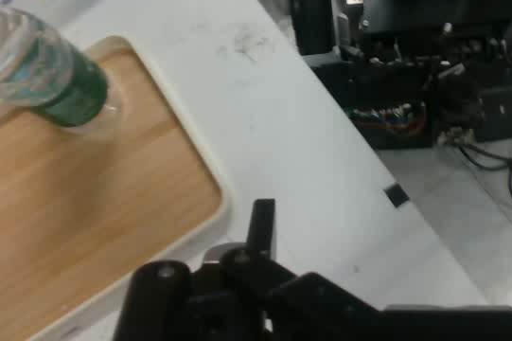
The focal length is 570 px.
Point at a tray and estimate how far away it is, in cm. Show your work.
Pixel: (95, 208)
Endpoints: (12, 114), (122, 277)
Size in pixels = √((122 - 12)² + (277 - 114)²) = 197 px
Real size ≈ 17.3 cm
Distance from the camera = focal length × real size / size in pixels = 570 × 17.3 / 197 = 50.1 cm
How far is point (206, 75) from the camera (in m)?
0.507
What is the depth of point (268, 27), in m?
0.514
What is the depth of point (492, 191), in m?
1.108
